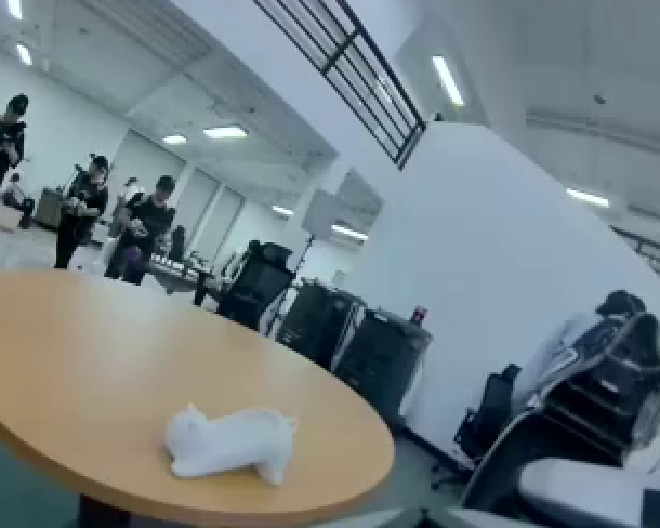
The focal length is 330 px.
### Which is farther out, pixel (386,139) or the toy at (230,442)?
Pixel (386,139).

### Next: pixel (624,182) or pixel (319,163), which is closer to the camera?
Pixel (319,163).

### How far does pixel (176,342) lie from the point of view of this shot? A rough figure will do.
Approx. 0.7 meters.

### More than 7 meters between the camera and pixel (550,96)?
No.

